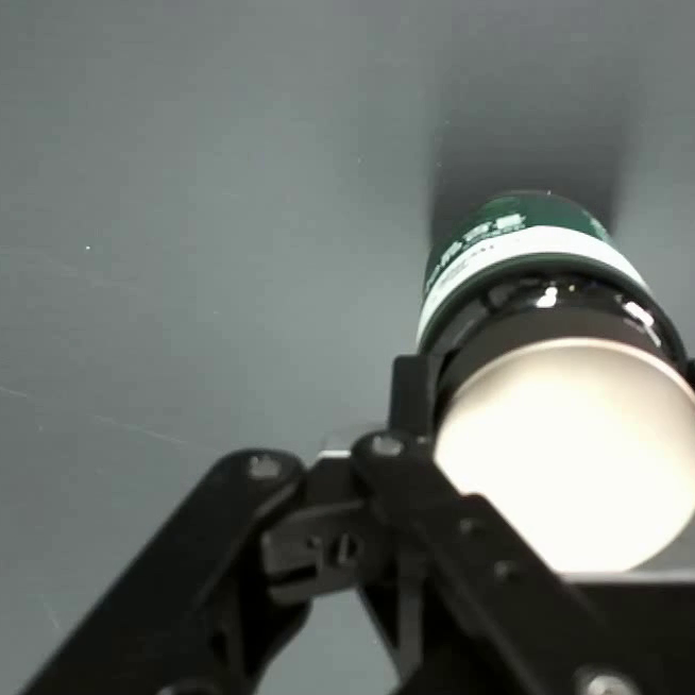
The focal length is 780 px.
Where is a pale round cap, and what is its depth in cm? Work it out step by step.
Pixel: (571, 437)
Endpoints: (490, 364), (684, 529)
Size in pixels = √((684 - 490)² + (529 - 364)²) = 255 px
Actual size ≈ 5.0 cm
Distance = focal length · actual size / size in pixels = 780 · 5.0 / 255 = 15.3 cm
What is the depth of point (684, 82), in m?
0.254
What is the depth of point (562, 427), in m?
0.147
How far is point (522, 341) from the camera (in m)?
0.146
